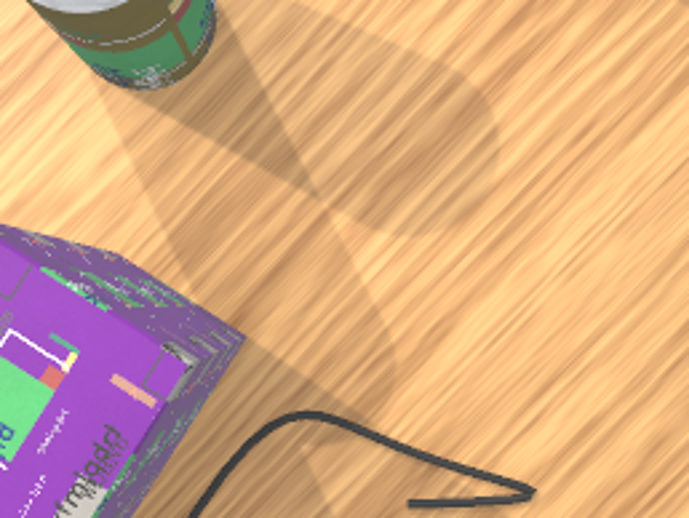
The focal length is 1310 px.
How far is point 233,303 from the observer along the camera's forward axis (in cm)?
47.2

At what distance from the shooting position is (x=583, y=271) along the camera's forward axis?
475 millimetres

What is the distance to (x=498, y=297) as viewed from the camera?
47.4 centimetres

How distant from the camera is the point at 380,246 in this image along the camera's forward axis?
0.473 m

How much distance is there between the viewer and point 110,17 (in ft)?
1.159

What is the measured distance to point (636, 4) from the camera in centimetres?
47.8
